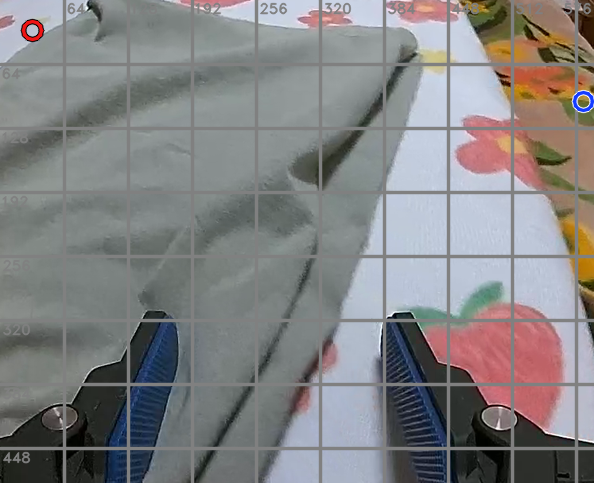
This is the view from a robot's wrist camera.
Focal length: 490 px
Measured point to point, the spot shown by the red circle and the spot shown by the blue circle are 82 centimeters apart.
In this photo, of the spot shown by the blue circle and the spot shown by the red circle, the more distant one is the spot shown by the blue circle.
